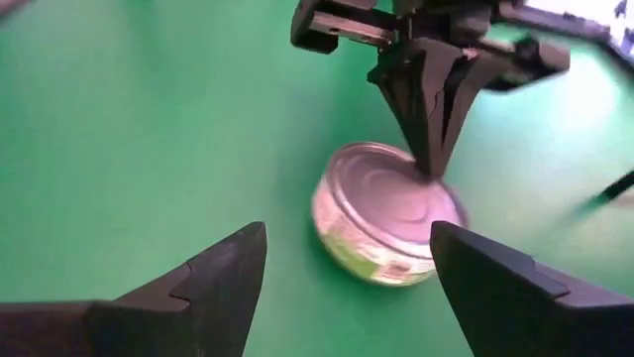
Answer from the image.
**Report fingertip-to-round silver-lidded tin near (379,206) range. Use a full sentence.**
The round silver-lidded tin sits 2.9 inches from the gripper's fingertips.

